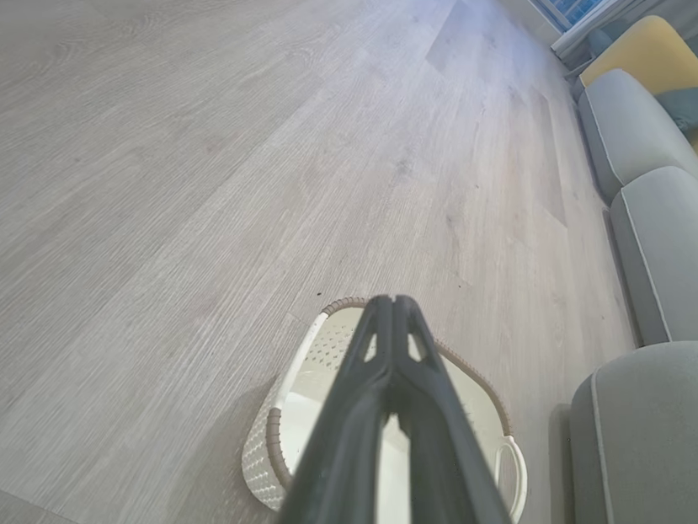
Query: How far is the pale wood-plank floor at (x=121, y=177) from me, looking through this camera in inches? Tell me briefly.
Result: The depth is 23.9 in.
Query: Am I right that the cream perforated plastic basket at (x=257, y=469) is closer to the camera than the grey-green upholstered seat at (x=676, y=457), or not? True or false?
Result: true
Query: What depth would a depth sensor at the camera report for the point at (x=658, y=118) in inches? Tell me briefly.
Result: It's 71.9 in away.
Query: Estimate the distance from the camera to the point at (x=36, y=52). Answer in inches. Tell me briefly.
Result: I'd say 25.1 in.
